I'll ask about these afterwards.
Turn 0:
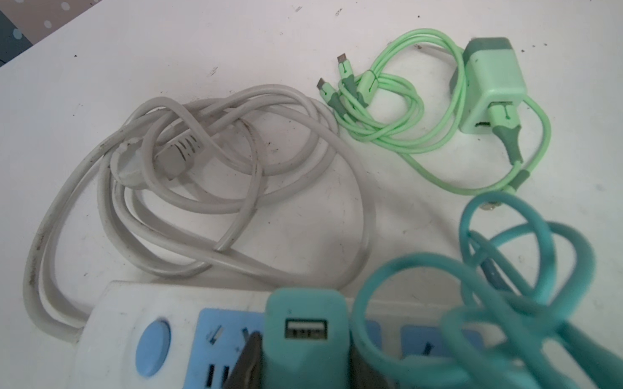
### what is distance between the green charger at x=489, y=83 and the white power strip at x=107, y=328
About 228 millimetres

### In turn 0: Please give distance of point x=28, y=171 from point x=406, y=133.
About 280 millimetres

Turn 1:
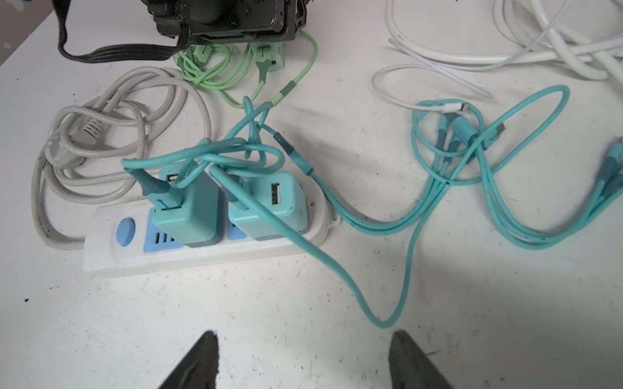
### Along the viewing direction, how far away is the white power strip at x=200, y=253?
About 203 millimetres

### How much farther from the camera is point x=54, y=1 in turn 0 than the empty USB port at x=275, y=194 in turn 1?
156 millimetres

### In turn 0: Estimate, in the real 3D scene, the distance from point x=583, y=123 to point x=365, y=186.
About 161 millimetres

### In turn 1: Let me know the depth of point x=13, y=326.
About 236 millimetres

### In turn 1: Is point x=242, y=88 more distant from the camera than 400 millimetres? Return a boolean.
False

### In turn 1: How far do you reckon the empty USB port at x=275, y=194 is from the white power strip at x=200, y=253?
About 83 millimetres

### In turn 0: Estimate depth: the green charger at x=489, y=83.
About 169 millimetres

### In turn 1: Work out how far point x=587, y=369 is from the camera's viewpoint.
About 171 millimetres

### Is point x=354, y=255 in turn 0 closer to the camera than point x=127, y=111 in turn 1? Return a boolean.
True

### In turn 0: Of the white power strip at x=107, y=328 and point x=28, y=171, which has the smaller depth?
The white power strip at x=107, y=328

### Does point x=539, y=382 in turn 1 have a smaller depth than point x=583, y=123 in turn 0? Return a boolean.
True

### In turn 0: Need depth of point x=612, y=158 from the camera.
About 189 millimetres

